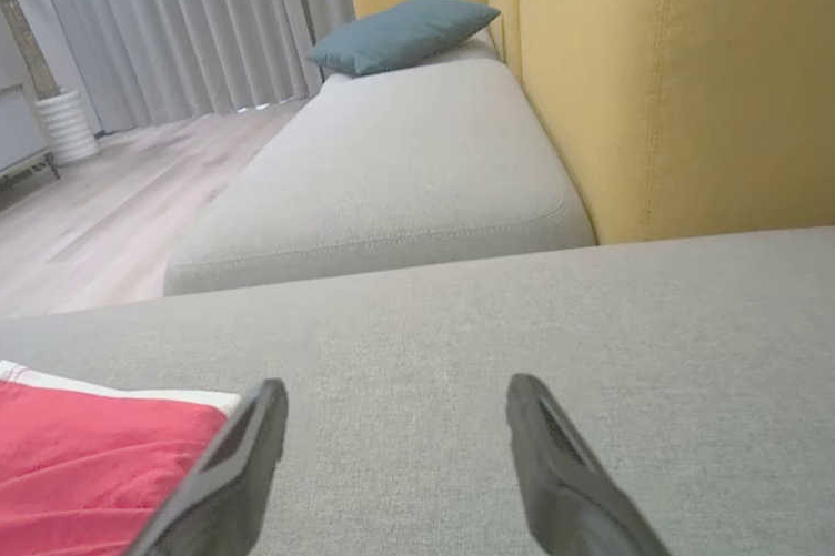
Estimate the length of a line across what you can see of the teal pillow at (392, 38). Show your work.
Actual size ≈ 52.3 cm
Endpoints: (322, 66), (483, 4)
Apparent size = √((483 - 322)² + (66 - 4)²) = 173 px
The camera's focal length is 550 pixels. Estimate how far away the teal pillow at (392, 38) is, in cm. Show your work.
Distance = focal length · actual size / apparent size = 550 · 52.3 / 173 = 166.3 cm
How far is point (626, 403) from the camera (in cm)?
29.0
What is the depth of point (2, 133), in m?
2.62
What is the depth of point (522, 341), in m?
0.35
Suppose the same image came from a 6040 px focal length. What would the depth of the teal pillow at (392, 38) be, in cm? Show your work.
Distance = focal length · actual size / apparent size = 6040 · 52.3 / 173 = 1826.0 cm
